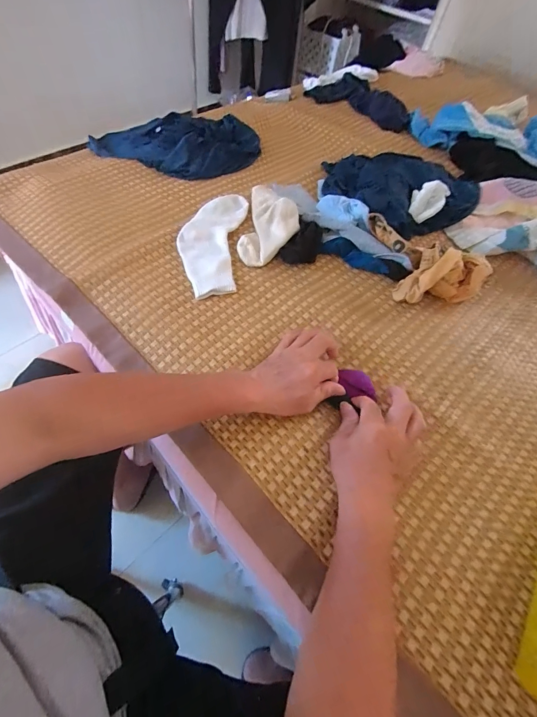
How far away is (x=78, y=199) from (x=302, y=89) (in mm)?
811

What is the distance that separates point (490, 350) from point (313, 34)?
6.773ft

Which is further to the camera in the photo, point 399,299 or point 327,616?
point 399,299

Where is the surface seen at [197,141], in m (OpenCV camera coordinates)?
(-0.167, -0.508, 0.741)

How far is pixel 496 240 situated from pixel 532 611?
0.60m

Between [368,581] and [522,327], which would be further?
[522,327]

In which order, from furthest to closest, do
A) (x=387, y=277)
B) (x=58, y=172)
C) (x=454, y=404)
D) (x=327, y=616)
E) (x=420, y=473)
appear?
(x=58, y=172)
(x=387, y=277)
(x=454, y=404)
(x=420, y=473)
(x=327, y=616)

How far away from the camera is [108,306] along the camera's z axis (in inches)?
20.71

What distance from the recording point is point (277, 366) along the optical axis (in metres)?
0.44

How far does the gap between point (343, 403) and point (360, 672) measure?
0.896 ft

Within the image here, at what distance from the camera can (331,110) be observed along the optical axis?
955 mm

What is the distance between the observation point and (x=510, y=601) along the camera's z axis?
0.39 metres

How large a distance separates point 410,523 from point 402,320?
0.31 meters

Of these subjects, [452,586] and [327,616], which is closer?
[327,616]

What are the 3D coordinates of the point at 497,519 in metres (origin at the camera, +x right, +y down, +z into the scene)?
(0.279, 0.195, 0.430)

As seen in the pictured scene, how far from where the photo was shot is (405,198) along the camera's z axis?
0.68 metres

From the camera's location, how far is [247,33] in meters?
1.69

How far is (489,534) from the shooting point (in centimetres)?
42.1

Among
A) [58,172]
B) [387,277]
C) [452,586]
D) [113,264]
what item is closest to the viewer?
[452,586]

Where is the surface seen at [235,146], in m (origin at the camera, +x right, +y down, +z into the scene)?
(-0.082, -0.508, 0.766)

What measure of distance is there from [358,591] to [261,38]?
7.795 ft

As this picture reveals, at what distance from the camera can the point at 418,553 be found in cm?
40.1

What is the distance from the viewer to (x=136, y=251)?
0.58 metres
